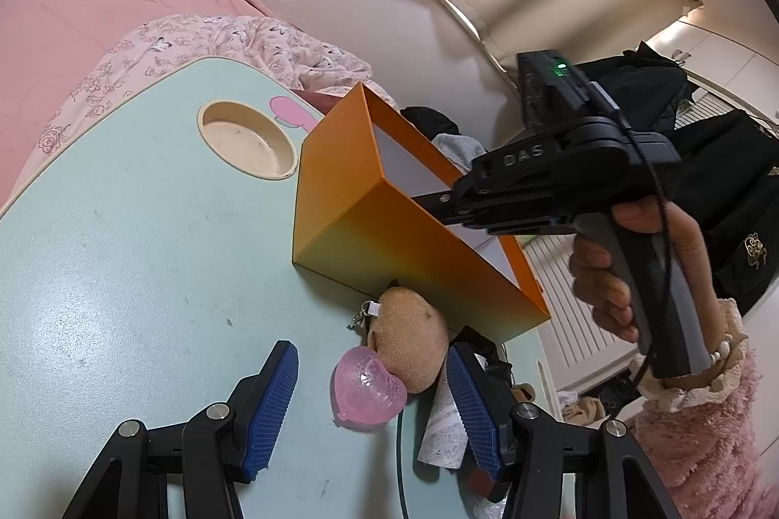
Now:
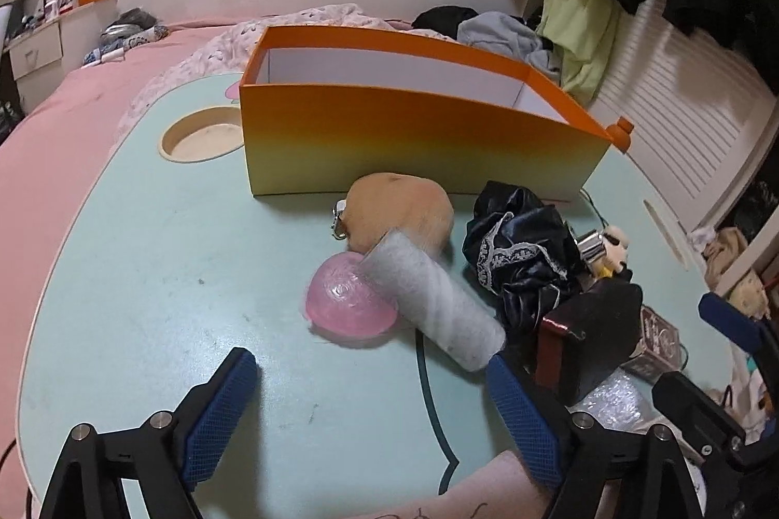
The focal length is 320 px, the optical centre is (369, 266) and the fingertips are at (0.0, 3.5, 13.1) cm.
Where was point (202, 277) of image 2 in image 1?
[230, 318]
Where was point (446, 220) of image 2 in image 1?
[443, 356]
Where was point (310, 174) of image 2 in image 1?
[352, 266]
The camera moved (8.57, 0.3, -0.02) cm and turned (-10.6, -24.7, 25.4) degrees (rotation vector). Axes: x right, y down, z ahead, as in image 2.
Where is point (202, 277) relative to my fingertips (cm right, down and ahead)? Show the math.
Match in image 1: (230, 318)
Lens distortion: noticeable, but triangulation still works here
With the camera's turn undone = (230, 318) rotated by (10.6, 24.7, -25.4) degrees = (393, 278)
Shift in x = 393 − 202 = 191 px
Pixels from centre = 393 − 369 = 24 px
Depth = (focal length × move right − pixels from centre × move ahead) ÷ shift = (320 × 8.57 − 24 × (-0.02)) ÷ 191 = (2742.4 − (-0.48)) ÷ 191 = 2742.88 ÷ 191 = 14.4 cm
Right of the camera ≈ -8.4 cm
Down from the camera ≈ 0.5 cm
Offset = (right, down, depth) − fingertips = (-8.4, 0.5, 14.4) − (0.0, 3.5, 13.1) = (-8.4, -3.0, 1.3) cm
Between the fingers? no
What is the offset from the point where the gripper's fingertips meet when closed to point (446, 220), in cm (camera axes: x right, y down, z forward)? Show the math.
Match in image 1: (443, 356)
Lens distortion: small
With the camera's turn undone = (443, 356) rotated by (10.6, 24.7, -25.4) degrees = (635, 226)
Shift in x = 635 − 446 = 189 px
Pixels from centre = 635 − 369 = 266 px
Depth = (focal length × move right − pixels from centre × move ahead) ÷ shift = (320 × 8.57 − 266 × (-0.02)) ÷ 189 = (2742.4 − (-5.32)) ÷ 189 = 2747.72 ÷ 189 = 14.5 cm
Right of the camera = (x − centre x) × depth ÷ focal length = (446 − 369) × 14.5 ÷ 320 = 3.5 cm
Down from the camera = (y − centre y) × depth ÷ focal length = (220 − 266) × 14.5 ÷ 320 = -2.1 cm
Offset = (right, down, depth) − fingertips = (3.5, -2.1, 14.5) − (0.0, 3.5, 13.1) = (3.5, -5.6, 1.4) cm
Between the fingers? no
